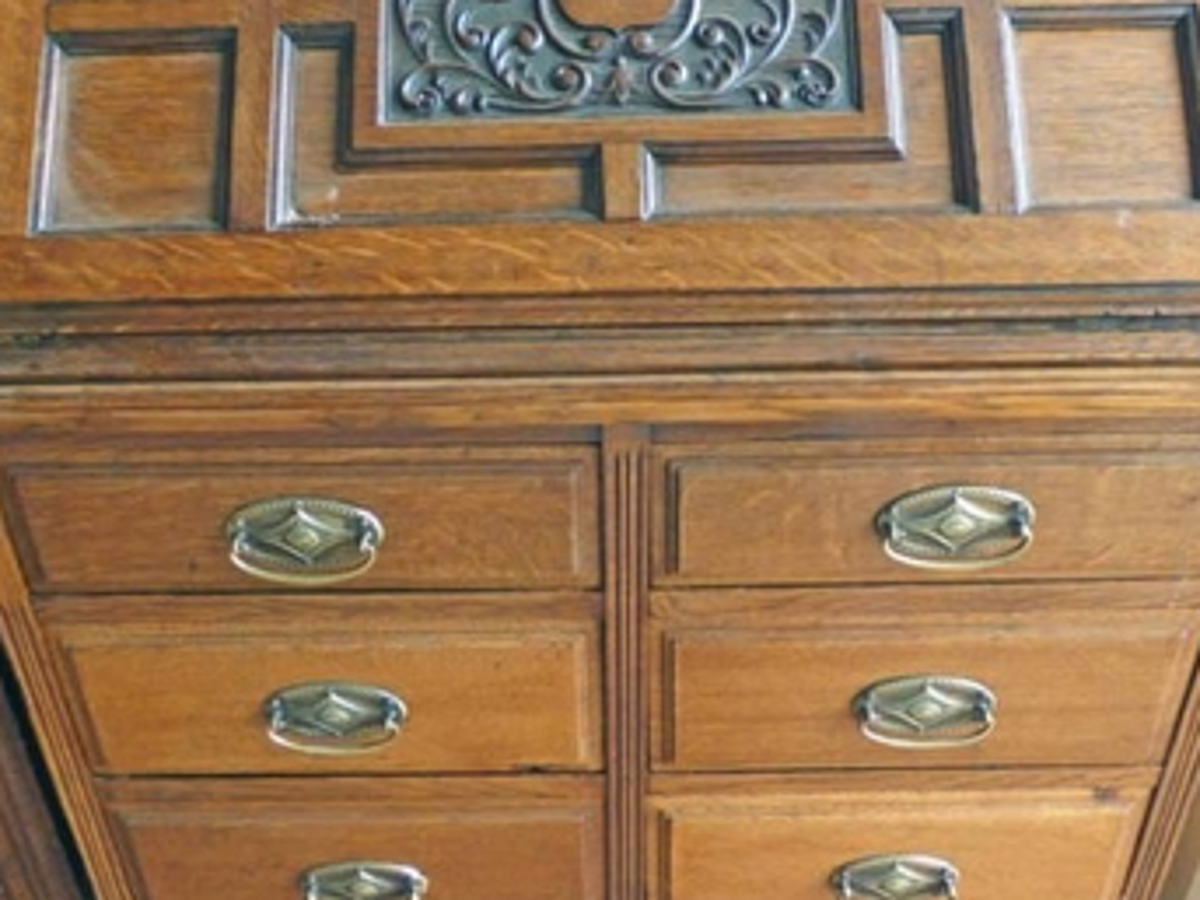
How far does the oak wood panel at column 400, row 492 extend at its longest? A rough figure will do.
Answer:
0.36 metres
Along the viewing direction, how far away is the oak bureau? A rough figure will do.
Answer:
1.13 metres
